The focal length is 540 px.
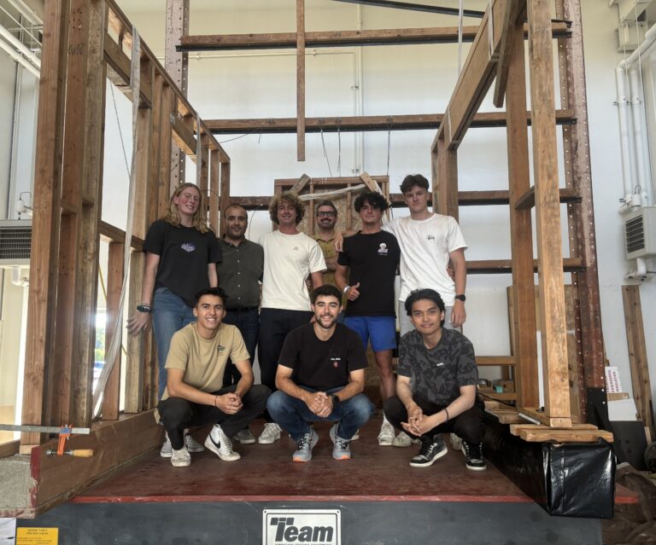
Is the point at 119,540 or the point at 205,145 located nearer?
the point at 119,540

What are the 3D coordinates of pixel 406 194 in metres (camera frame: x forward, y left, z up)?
(3.53, -0.51, 0.51)

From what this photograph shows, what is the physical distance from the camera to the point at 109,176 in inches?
278

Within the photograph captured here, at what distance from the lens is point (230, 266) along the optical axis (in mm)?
3543

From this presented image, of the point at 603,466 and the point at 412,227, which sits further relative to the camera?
the point at 412,227

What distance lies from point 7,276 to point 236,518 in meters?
6.23

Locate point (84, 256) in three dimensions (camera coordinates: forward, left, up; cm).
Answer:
(256, 115, 8)

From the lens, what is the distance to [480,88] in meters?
3.38

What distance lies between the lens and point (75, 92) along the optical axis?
2.51 meters

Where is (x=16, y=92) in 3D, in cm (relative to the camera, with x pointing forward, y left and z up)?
(728, 417, 241)

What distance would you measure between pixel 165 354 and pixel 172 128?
165 centimetres

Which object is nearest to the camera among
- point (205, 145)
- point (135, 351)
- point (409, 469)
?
point (409, 469)

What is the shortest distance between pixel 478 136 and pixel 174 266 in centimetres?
488

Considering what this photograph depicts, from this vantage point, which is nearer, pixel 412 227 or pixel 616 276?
pixel 412 227

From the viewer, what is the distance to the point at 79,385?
2.46 meters

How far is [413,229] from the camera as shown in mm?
3527

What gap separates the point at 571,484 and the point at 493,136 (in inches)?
217

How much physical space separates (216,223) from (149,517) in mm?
3098

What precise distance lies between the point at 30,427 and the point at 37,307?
0.47 m

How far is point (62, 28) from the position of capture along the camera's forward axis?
2357 mm

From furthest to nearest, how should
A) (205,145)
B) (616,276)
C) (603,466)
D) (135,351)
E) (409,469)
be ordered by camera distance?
(616,276) → (205,145) → (135,351) → (409,469) → (603,466)

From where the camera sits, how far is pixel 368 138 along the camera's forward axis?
268 inches

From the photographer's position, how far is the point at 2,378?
7.27 meters
